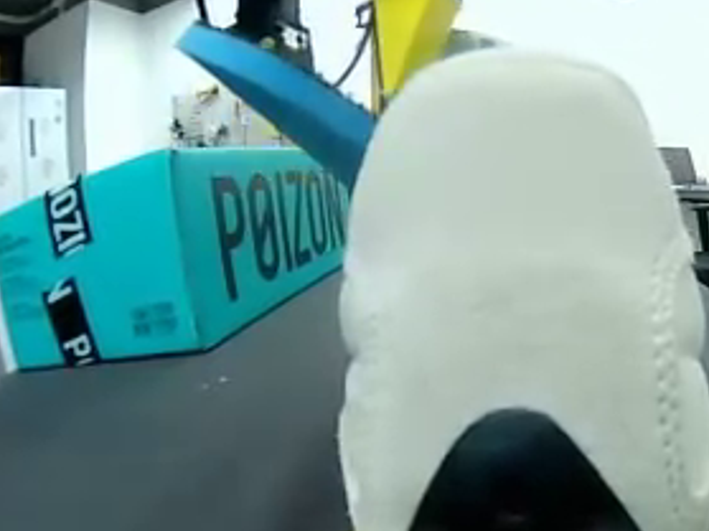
What distance separates pixel (550,295) from the camera (cm)? 6.7
Let me know the depth of pixel (82,402). Measure in cm. 34.9
Depth reading at pixel (692,80) (cm)? 259.4
In this photo, does pixel (374,517) lie less than 10 cm from the point the shot was taken from? Yes
How much farther into the scene does pixel (158,499) lie than pixel (499,77) (cm)? 12.9
Is pixel (636,74) less than 400 cm from the camera? Yes
Give me the direct distance from pixel (82,402) to pixel (550,295). Measure in cm. 37.4
